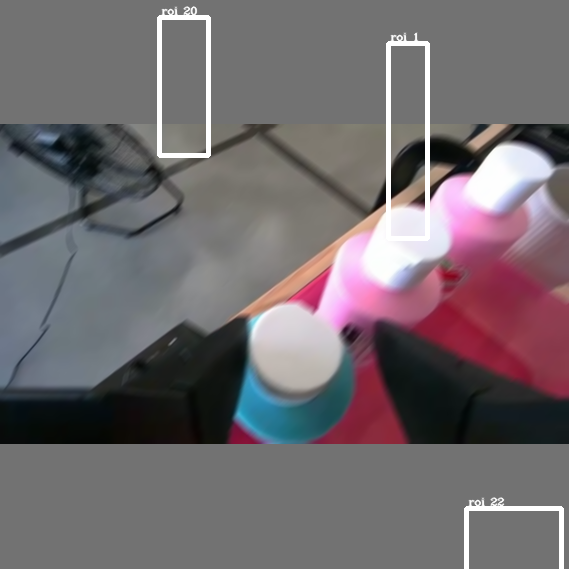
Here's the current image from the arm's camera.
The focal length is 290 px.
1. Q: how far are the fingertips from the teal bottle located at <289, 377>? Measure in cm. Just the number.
3.5
